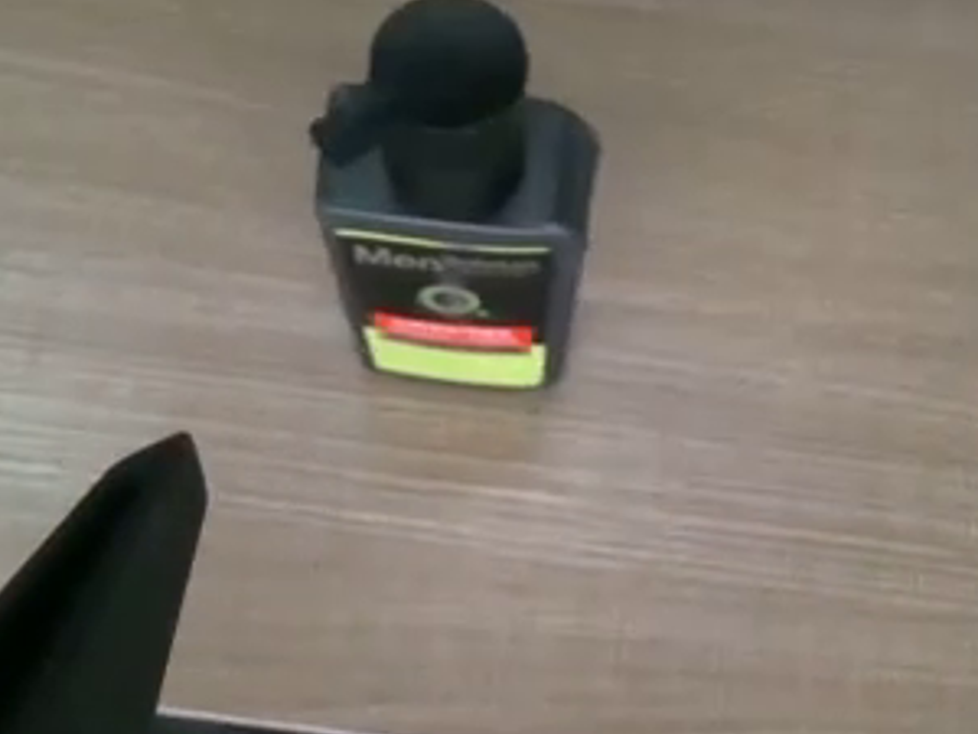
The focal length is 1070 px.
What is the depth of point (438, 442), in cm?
33.0
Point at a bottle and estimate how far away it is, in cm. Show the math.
Location: (454, 181)
Endpoints: (318, 169), (586, 206)
Apparent size = √((586 − 318)² + (206 − 169)²) = 271 px
True size ≈ 6.1 cm
Depth = focal length × true size ÷ apparent size = 1070 × 6.1 ÷ 271 = 24.1 cm
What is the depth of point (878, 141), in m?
0.366
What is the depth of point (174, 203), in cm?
34.9
